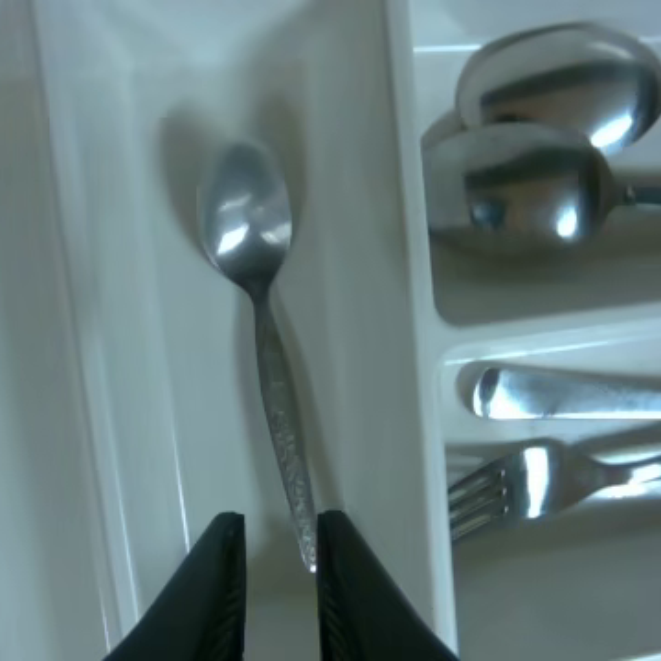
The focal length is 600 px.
Q: Scanning the image from left to right, would you reach the metal spoon @ column 524, row 191 after or before the gripper?
A: after
Q: Suppose the fork @ column 544, row 478 gets flicked horizontally so it leaves the picture as soon as possible. Does it go left or right?
A: right
